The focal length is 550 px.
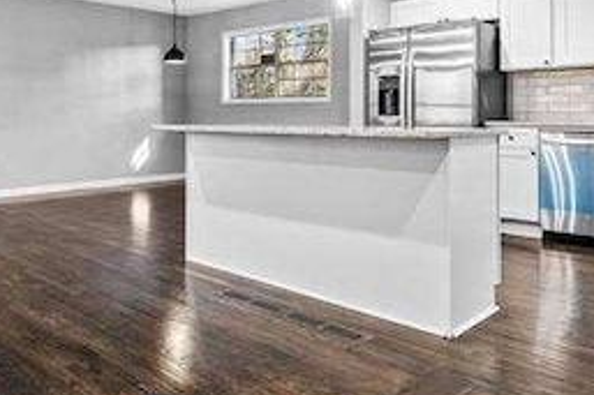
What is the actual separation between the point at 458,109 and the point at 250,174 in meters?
2.71

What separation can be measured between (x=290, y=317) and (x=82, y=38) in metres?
5.52

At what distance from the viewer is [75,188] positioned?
7.06 meters

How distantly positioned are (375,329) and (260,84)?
5.58 m

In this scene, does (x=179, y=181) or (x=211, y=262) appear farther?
(x=179, y=181)

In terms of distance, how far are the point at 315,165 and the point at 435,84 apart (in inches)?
110

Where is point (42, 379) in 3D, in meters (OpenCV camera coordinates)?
(-1.05, 0.74, 2.20)

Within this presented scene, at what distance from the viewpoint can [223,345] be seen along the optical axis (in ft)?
8.82

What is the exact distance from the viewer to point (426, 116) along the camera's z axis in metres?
5.79

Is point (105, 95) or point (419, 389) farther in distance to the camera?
point (105, 95)

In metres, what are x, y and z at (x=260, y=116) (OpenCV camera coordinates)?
(-0.59, -1.19, 7.95)

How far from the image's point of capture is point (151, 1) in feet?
23.5

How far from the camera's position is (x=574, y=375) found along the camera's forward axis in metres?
2.74

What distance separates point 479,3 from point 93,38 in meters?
4.74

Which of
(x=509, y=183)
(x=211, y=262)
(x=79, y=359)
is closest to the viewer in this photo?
(x=79, y=359)

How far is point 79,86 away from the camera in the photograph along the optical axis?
6.98 metres

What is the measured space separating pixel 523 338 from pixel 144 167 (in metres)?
6.12

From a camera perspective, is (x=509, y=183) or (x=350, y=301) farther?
(x=509, y=183)

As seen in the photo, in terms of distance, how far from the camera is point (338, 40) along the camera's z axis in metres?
7.12

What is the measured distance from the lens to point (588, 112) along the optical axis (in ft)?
18.4

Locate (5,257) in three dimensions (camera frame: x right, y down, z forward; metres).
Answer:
(-2.17, 0.46, 3.80)

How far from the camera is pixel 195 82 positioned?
8542 mm

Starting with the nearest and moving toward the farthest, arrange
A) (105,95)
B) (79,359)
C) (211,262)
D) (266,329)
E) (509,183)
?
(79,359)
(266,329)
(211,262)
(509,183)
(105,95)
